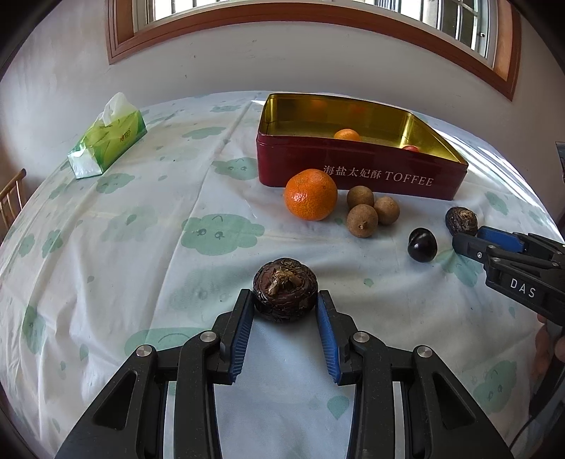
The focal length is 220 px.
<question>Is the camera closer to the wrinkled dark fruit near <285, 289> than to the white wall near <211, 71>? Answer yes or no.</question>
<answer>Yes</answer>
<question>Is it the spot at <269, 350> or the spot at <189, 63> that's closer to the camera?</question>
<answer>The spot at <269, 350></answer>
<question>does the spot at <189, 233> sit further than 0.06 meters away from the lens
Answer yes or no.</question>
<answer>Yes</answer>
<question>What is the distance between the wrinkled dark fruit near <285, 289> and the white wall near <211, 71>, measured point to point? A rough figure will do.</question>
<answer>0.71 meters</answer>
<question>depth of the spot at <450, 284>
A rough figure will do.</question>
<answer>0.13 meters</answer>
<question>Between the spot at <324, 358> and the spot at <189, 63>, what's the distance? A rough figure will do.</question>
<answer>0.79 meters</answer>
